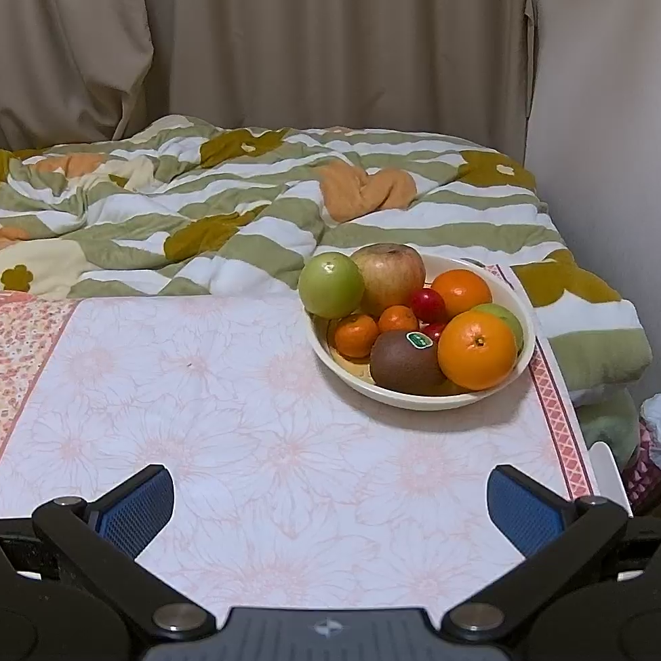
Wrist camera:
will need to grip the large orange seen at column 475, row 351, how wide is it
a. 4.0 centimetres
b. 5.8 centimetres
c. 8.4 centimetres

b.

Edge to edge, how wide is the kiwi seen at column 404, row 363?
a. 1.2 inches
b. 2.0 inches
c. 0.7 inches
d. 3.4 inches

b.

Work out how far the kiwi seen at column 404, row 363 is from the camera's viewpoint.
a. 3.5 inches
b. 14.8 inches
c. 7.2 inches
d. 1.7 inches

b.

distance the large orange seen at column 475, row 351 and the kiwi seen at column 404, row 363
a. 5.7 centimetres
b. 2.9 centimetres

a.

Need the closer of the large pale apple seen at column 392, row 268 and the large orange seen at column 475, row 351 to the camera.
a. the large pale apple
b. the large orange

b.

